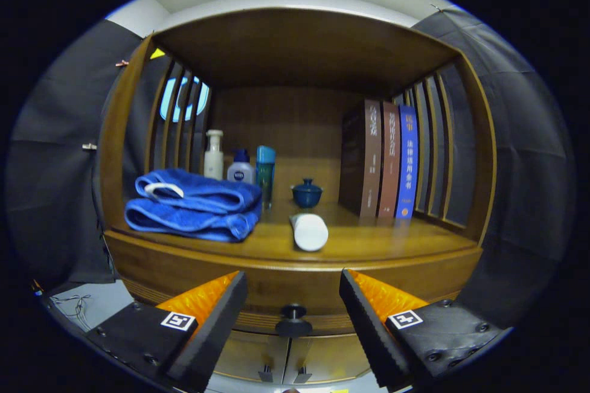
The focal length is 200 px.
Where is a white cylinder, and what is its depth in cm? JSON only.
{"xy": [311, 231], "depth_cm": 21.8}
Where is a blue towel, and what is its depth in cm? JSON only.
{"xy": [217, 197], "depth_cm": 26.8}
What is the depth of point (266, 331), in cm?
18.9
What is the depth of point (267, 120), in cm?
53.4
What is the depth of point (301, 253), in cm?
21.9
